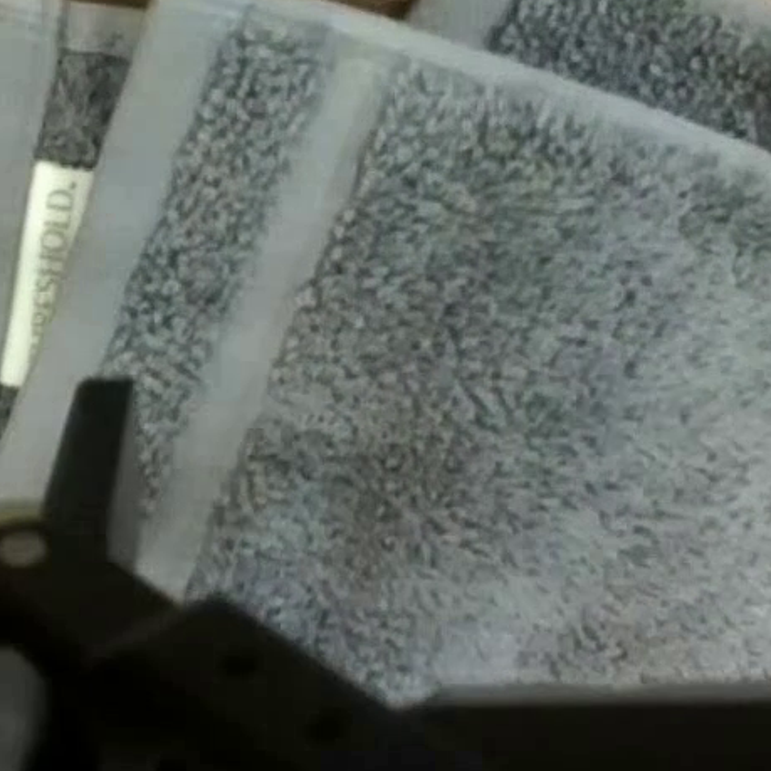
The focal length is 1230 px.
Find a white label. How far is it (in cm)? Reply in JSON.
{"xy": [54, 182], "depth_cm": 23.2}
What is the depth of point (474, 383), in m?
0.253
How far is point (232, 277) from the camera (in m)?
0.236
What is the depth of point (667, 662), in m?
0.283
